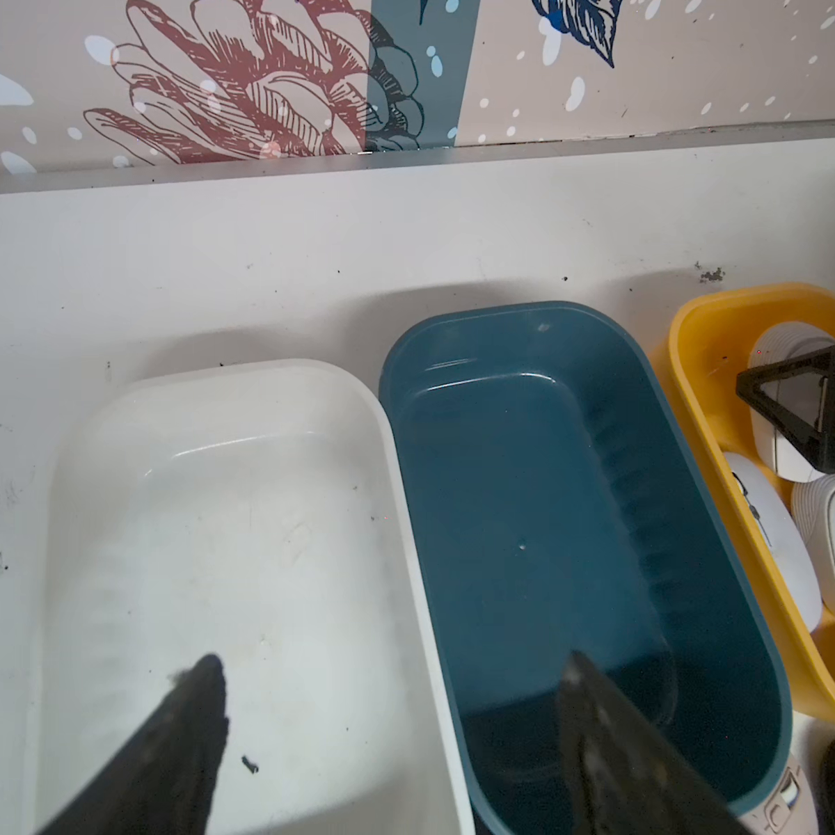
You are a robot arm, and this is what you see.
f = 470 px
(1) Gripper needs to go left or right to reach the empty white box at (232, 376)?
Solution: Left.
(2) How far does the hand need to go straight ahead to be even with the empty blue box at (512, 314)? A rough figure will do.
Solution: Around 21 cm.
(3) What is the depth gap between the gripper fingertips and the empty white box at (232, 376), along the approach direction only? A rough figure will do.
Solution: Around 16 cm.
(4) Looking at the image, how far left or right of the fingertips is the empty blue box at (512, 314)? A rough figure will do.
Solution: Right 7 cm.
